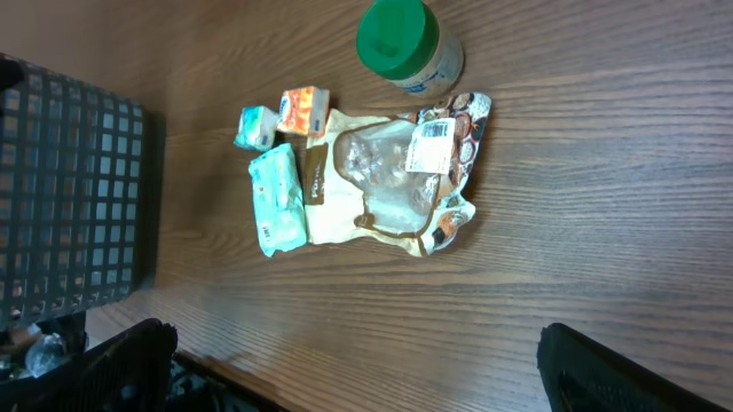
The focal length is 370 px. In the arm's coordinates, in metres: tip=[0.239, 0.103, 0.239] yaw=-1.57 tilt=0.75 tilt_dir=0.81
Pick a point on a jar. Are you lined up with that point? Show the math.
Jar: pixel (408, 46)
Spot straight below the gripper: (537, 264)
Offset right in the picture ≈ -0.074 m
Offset up in the picture ≈ 0.169 m
Picture right, in the arm's axes = (cos(yaw), sin(yaw)) = (cos(-1.57), sin(-1.57)) = (0.001, -1.000)
Picture up, in the arm's axes = (-sin(yaw), cos(yaw)) = (1.000, 0.001)
Move = offset right × picture right + offset up × picture up = -0.074 × (0.001, -1.000) + 0.169 × (1.000, 0.001) = (0.169, 0.074) m
New position = tip + move = (0.239, 0.103) + (0.169, 0.074) = (0.408, 0.177) m
Distance to move = √(0.169² + 0.074²) = 0.184 m
Lined up (within 0.02 m)? 0.184 ≥ 0.02, so no
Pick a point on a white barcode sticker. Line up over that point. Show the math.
White barcode sticker: pixel (431, 144)
Spot straight below the gripper: (537, 264)
Offset right in the picture ≈ -0.078 m
Offset up in the picture ≈ 0.102 m
Picture right, in the arm's axes = (cos(yaw), sin(yaw)) = (cos(-1.57), sin(-1.57)) = (0.001, -1.000)
Picture up, in the arm's axes = (-sin(yaw), cos(yaw)) = (1.000, 0.001)
Move = offset right × picture right + offset up × picture up = -0.078 × (0.001, -1.000) + 0.102 × (1.000, 0.001) = (0.102, 0.078) m
New position = tip + move = (0.239, 0.103) + (0.102, 0.078) = (0.341, 0.181) m
Distance to move = √(0.102² + 0.078²) = 0.128 m
Lined up to begin with (within 0.02 m)? 0.128 ≥ 0.02, so no
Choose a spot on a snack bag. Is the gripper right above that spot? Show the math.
Snack bag: pixel (387, 164)
Spot straight below the gripper: (537, 264)
Offset right in the picture ≈ -0.127 m
Offset up in the picture ≈ 0.090 m
Picture right, in the arm's axes = (cos(yaw), sin(yaw)) = (cos(-1.57), sin(-1.57)) = (0.001, -1.000)
Picture up, in the arm's axes = (-sin(yaw), cos(yaw)) = (1.000, 0.001)
Move = offset right × picture right + offset up × picture up = -0.127 × (0.001, -1.000) + 0.090 × (1.000, 0.001) = (0.090, 0.127) m
New position = tip + move = (0.239, 0.103) + (0.090, 0.127) = (0.329, 0.230) m
Distance to move = √(0.090² + 0.127²) = 0.156 m
Lined up (within 0.02 m)? 0.156 ≥ 0.02, so no
